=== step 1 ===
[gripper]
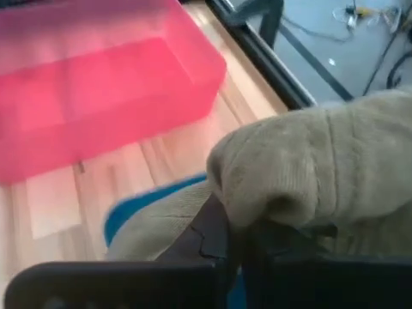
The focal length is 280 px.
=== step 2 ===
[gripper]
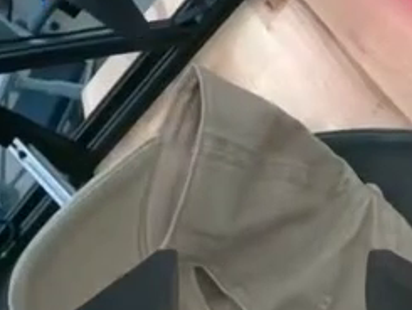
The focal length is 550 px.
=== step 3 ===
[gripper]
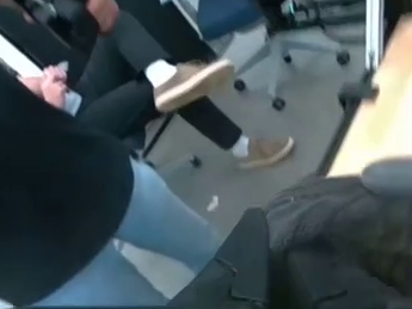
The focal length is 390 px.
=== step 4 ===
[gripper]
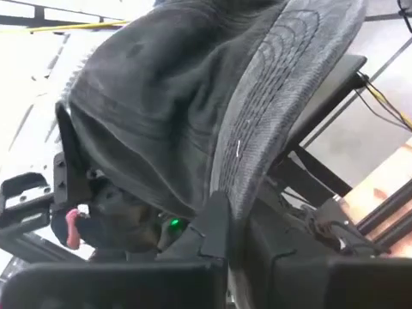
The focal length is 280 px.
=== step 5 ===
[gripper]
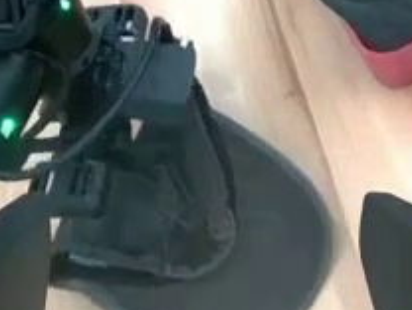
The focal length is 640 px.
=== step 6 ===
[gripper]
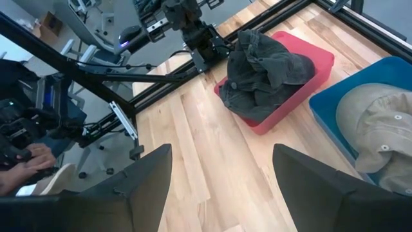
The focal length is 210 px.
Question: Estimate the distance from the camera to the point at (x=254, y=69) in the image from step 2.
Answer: The point at (x=254, y=69) in the image from step 2 sits about 55.3 centimeters away.

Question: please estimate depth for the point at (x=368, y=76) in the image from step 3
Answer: Close to 59.0 centimeters.

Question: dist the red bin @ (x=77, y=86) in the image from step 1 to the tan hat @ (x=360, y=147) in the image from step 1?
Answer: ~33.5 centimeters

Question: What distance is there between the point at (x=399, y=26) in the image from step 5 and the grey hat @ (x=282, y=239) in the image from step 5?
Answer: It's about 16.6 centimeters.

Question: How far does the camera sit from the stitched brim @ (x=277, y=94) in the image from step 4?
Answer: 9.1 centimeters or so.

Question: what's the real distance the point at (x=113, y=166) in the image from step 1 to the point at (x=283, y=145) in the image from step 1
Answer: Roughly 22.7 centimeters.

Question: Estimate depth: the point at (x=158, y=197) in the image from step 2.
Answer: Around 26.2 centimeters.

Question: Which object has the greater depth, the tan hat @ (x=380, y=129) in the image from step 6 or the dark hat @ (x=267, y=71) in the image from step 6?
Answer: I'd go with the dark hat.

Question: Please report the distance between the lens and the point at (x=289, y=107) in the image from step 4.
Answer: The camera is 8.3 centimeters from the point at (x=289, y=107) in the image from step 4.

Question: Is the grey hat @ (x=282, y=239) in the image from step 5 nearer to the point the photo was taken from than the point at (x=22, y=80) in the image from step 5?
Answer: No

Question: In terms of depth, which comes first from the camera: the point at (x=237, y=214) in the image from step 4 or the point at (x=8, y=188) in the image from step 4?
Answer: Looks like the point at (x=237, y=214) in the image from step 4.

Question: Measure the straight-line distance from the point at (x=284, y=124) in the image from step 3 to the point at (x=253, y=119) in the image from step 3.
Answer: Straight line: 21.6 centimeters.

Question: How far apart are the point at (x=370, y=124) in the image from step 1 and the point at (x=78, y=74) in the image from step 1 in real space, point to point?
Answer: Around 35.0 centimeters.

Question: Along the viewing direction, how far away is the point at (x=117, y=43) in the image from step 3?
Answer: Depth: 148.0 centimeters.

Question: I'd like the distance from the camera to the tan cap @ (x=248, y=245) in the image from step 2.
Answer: About 27.5 centimeters from the camera.

